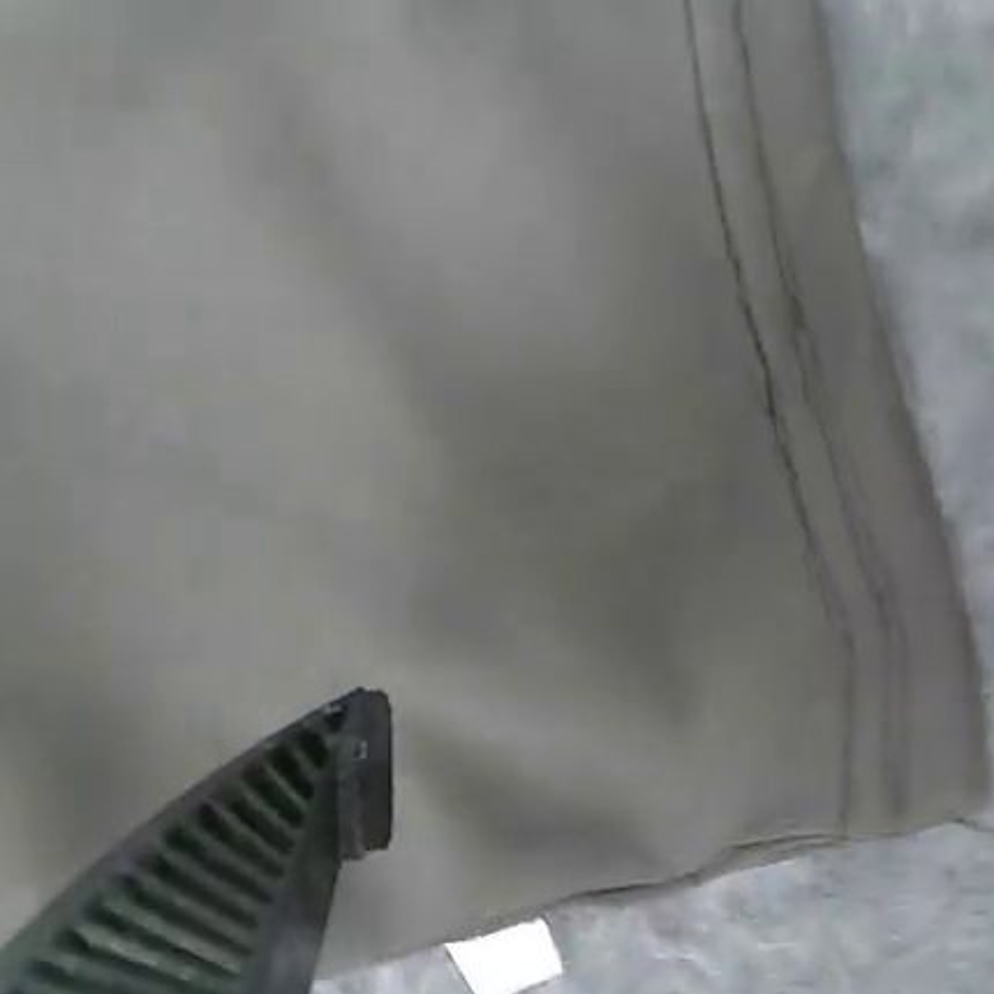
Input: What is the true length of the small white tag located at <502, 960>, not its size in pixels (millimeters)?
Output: 17 millimeters
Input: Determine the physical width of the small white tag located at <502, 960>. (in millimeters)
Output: 11 millimeters
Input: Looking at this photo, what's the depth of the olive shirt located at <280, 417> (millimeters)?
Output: 166 millimeters
